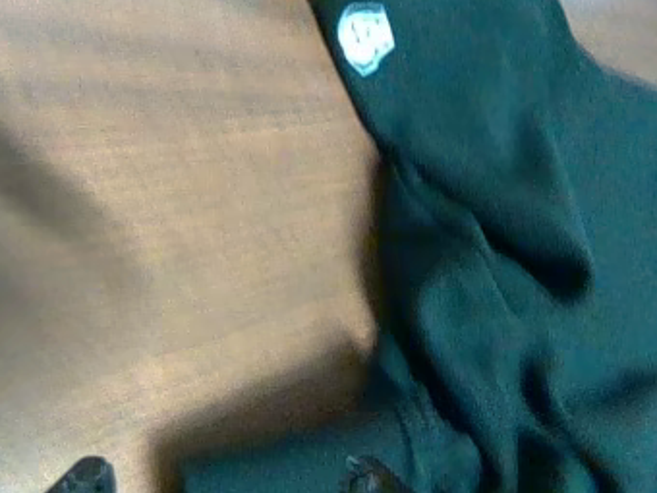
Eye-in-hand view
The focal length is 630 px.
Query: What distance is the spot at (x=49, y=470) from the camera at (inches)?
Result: Approximately 4.9in
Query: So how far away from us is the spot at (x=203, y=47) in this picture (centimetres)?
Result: Approximately 17.5cm
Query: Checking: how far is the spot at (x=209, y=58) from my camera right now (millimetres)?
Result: Approximately 176mm
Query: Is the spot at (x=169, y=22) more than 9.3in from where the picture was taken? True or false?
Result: False
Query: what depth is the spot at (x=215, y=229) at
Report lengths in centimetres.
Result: Approximately 16.9cm
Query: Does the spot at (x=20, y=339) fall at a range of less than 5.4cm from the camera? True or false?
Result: False
